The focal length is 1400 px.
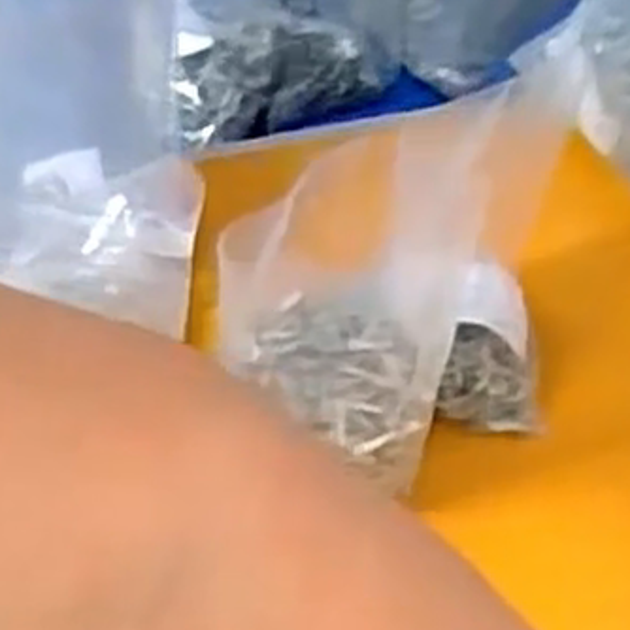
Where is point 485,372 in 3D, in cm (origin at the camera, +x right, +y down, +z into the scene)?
(8.3, 2.8, 67.2)

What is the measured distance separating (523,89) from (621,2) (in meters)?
0.095

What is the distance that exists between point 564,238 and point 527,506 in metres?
0.173

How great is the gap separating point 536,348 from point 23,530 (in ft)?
1.623

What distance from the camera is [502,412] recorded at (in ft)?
2.227

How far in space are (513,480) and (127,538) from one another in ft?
1.441

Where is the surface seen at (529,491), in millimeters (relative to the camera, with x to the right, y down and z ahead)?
(103, 85, 664)

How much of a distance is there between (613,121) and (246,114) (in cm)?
31.6

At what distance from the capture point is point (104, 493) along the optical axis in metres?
0.244

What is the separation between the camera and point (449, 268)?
62.3cm

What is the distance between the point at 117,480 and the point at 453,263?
0.394 metres

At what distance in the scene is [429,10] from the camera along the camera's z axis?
0.982 meters

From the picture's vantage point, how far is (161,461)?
0.250 metres

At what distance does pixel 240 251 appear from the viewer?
533mm

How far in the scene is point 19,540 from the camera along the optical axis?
0.236 meters

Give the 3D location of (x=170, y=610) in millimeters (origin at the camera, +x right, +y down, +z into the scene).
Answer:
(-27, 55, 260)

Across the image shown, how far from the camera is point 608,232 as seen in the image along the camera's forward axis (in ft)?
2.528

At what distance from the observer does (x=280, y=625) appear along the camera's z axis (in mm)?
273
